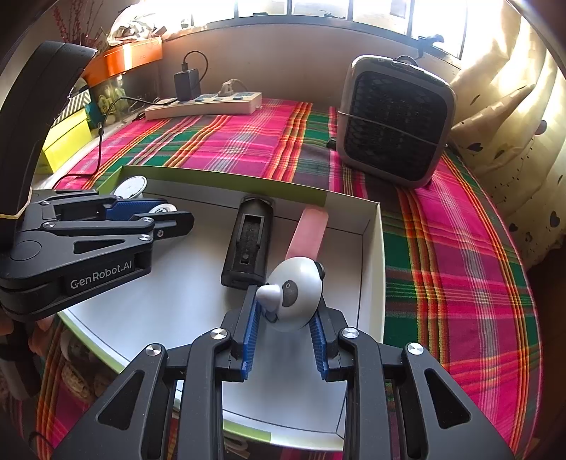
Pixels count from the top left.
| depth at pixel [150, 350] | 6.2 cm. |
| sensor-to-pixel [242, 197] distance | 16.4 cm. |
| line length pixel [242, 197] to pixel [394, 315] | 14.0 cm. |
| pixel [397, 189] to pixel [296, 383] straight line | 21.0 cm. |
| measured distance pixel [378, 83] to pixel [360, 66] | 2.4 cm. |
